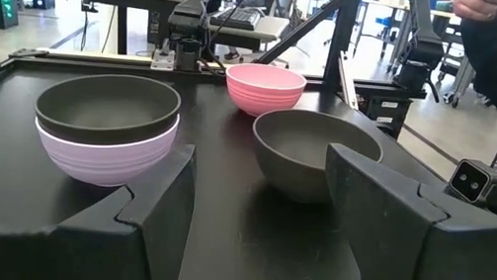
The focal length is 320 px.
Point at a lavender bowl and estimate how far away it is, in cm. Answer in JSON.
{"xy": [108, 159], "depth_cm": 30.8}
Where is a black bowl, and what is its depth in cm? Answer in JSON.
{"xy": [108, 107], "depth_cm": 41.4}
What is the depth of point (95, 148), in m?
0.298
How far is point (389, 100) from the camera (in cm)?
85.0
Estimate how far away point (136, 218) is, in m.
0.060
